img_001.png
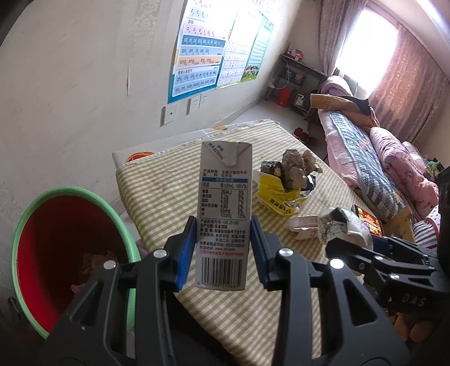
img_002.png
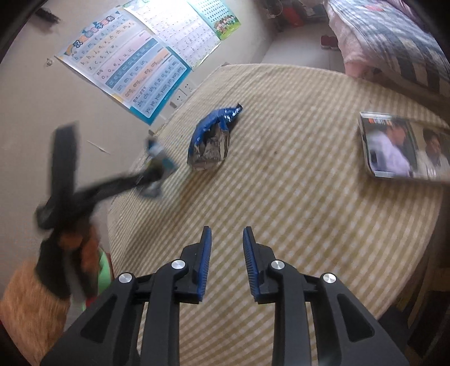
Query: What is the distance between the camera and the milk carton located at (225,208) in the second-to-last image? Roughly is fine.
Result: 11 cm.
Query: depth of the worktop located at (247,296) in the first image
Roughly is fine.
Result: 19 cm.
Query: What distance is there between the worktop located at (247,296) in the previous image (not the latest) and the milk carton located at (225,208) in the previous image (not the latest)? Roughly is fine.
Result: 17 cm.
